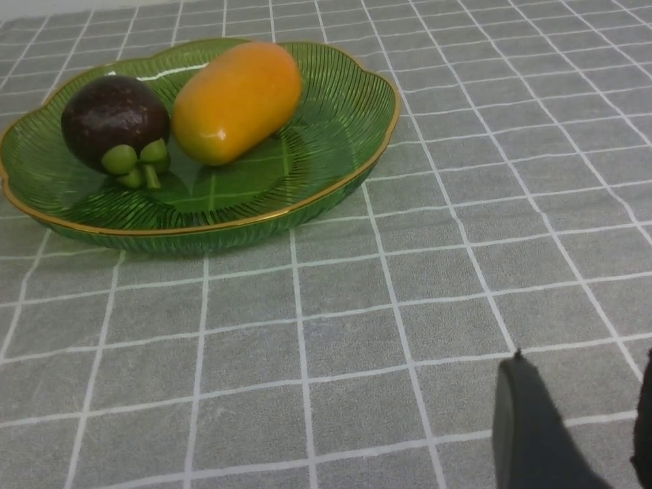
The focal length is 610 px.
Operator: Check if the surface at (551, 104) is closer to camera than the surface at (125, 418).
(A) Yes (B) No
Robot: B
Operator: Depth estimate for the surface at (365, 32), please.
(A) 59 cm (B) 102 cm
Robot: A
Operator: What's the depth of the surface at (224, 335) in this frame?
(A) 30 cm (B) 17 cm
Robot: A
